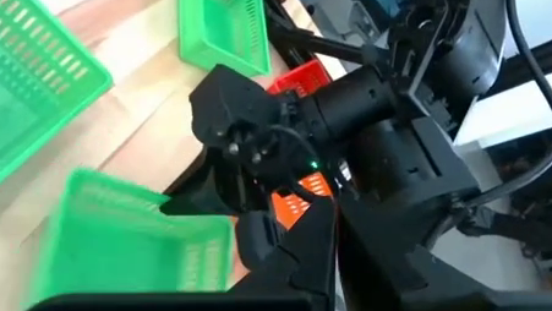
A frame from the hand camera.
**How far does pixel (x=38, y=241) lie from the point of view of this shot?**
Pixel (x=38, y=241) sits about 12 inches away.

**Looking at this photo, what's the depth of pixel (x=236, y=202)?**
I'd say 11 inches.

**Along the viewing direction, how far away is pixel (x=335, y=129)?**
Approximately 11 inches.

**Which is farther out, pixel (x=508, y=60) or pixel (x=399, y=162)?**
Pixel (x=508, y=60), by depth.

